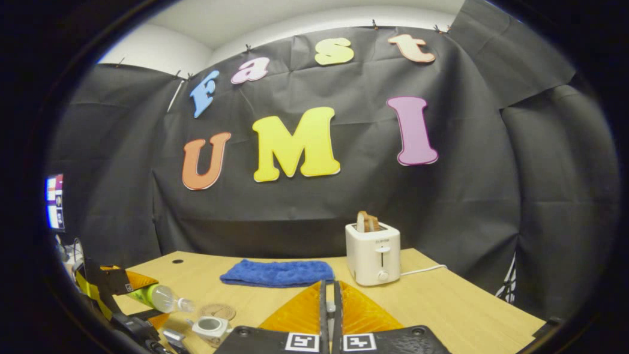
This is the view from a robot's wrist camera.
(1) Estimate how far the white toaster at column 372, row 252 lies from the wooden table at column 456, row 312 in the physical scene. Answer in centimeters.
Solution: Roughly 26.0 cm
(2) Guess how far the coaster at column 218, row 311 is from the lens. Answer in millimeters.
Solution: Roughly 296 mm
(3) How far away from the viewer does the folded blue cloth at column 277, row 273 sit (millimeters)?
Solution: Roughly 518 mm
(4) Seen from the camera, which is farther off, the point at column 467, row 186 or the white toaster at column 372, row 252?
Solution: The point at column 467, row 186
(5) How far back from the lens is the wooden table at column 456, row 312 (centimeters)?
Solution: Roughly 20.0 cm
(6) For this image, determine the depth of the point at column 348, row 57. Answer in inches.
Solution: Roughly 31.1 in
